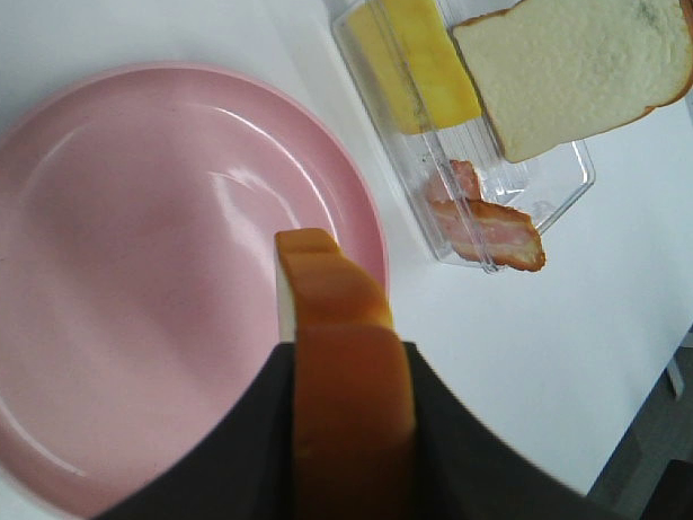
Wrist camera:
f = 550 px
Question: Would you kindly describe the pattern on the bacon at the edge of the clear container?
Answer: Pink and pale streaks

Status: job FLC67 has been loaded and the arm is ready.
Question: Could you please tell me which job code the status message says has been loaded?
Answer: The loaded job code is FLC67.

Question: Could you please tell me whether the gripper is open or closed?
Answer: Closed on an item

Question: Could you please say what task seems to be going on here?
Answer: A slice of bread seems to be being placed on the pink plate, perhaps to make a sandwich.

Question: What distance separates the spot at pixel <539, 100> from the camera? Round it.
Answer: 15 in.

Question: Depth of the plate at <130, 272> from the viewer? Round it.
Answer: 10 in.

